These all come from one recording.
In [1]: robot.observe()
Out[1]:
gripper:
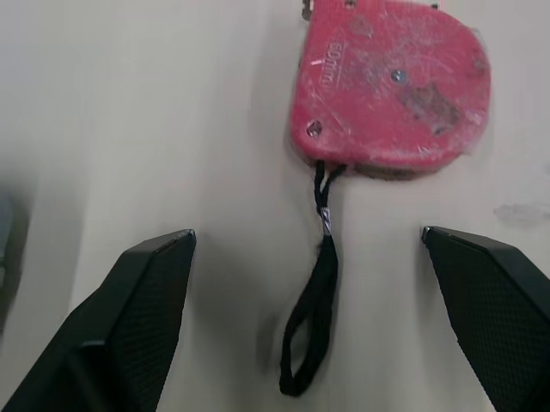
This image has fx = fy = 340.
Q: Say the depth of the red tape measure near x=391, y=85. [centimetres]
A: 10.1 centimetres
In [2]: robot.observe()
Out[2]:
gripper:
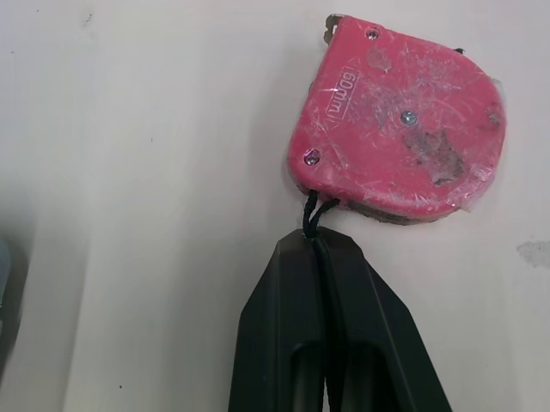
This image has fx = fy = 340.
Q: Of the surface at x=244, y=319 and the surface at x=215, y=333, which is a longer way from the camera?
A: the surface at x=215, y=333
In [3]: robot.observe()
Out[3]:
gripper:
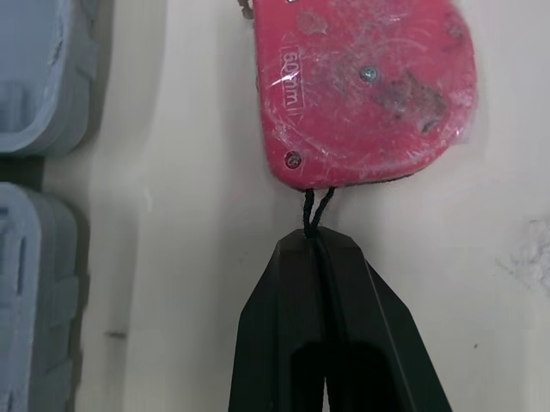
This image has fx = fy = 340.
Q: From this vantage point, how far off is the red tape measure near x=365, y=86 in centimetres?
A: 8.9 centimetres
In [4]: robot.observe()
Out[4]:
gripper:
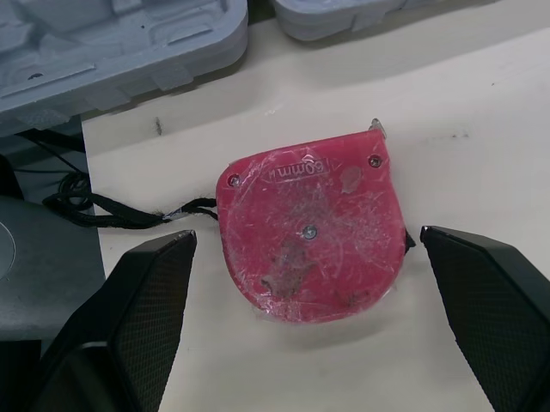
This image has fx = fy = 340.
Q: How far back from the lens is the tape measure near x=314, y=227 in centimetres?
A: 10.2 centimetres
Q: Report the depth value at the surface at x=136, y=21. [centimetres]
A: 13.5 centimetres
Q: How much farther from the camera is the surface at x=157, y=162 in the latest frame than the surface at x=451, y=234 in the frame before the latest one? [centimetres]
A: 3.0 centimetres
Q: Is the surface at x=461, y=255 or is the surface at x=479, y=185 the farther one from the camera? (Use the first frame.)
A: the surface at x=479, y=185
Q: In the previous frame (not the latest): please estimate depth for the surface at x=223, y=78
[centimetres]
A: 10.5 centimetres
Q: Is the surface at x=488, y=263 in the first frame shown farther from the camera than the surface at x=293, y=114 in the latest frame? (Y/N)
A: N
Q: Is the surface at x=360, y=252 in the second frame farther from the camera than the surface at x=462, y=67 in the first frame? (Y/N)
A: N
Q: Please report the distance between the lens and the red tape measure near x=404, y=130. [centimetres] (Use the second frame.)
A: 9.5 centimetres
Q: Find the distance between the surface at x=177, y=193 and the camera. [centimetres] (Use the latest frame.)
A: 12.3 centimetres
